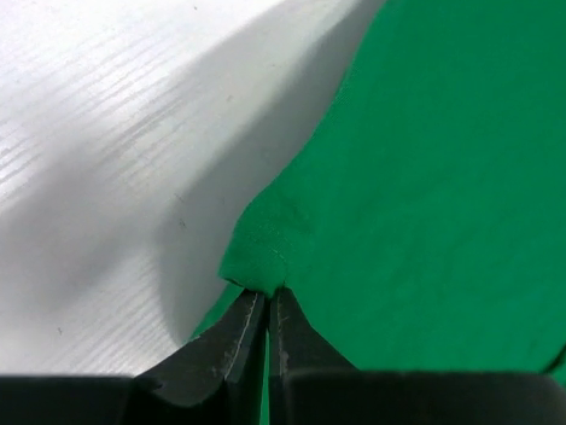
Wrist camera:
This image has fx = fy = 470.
Are the camera and the point at column 409, row 146 separated by more than 33 centimeters? Write 1 for yes and 0 for no.
=> 0
Does the point at column 111, row 69 or the point at column 371, row 360 sit farther from the camera?
=> The point at column 371, row 360.
what is distance of the point at column 114, row 114 to the camera
=> Approximately 19.5 centimeters.
